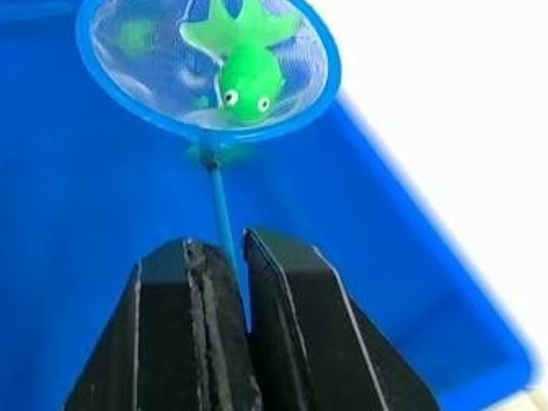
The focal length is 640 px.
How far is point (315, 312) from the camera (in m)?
0.069
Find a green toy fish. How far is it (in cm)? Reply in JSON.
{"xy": [248, 80], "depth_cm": 17.7}
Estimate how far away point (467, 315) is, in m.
0.223
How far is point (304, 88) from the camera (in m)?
0.178
